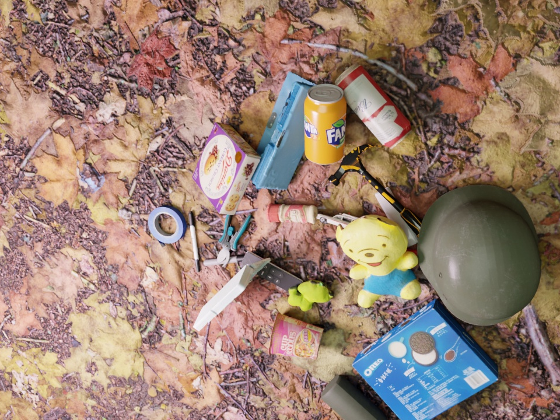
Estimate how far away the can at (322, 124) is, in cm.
103.1
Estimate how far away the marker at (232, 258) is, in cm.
124.5
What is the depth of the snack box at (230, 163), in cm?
113.2
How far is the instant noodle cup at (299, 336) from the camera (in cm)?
120.5
